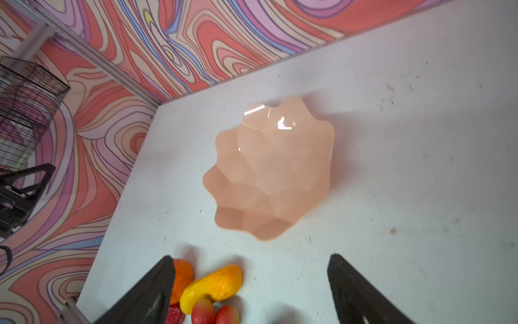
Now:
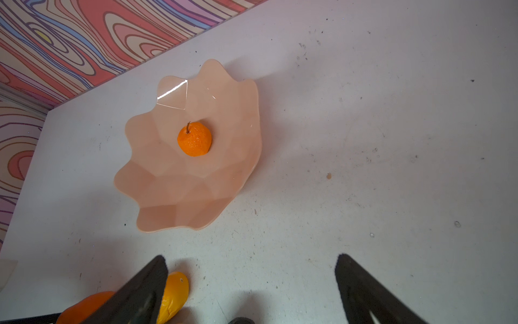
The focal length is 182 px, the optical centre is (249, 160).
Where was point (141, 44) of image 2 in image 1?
[233, 64]
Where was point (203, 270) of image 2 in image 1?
[256, 272]
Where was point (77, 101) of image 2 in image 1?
[179, 102]
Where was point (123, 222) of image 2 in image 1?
[199, 209]
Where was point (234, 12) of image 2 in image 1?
[322, 40]
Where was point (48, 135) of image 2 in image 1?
[156, 124]
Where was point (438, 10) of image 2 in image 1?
out of view
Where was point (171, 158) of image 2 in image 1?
[244, 170]
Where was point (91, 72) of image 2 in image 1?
[193, 81]
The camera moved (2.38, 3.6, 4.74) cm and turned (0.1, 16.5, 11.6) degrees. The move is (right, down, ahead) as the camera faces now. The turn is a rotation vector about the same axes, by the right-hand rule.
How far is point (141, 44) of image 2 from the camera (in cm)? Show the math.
Same point in image 1: (233, 64)
Lens distortion: small, but non-square pixels can throw off triangulation
Depth ≈ 49.6 cm
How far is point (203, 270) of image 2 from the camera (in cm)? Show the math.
Same point in image 1: (256, 272)
Lens distortion: small, but non-square pixels can throw off triangulation
Depth ≈ 26.5 cm
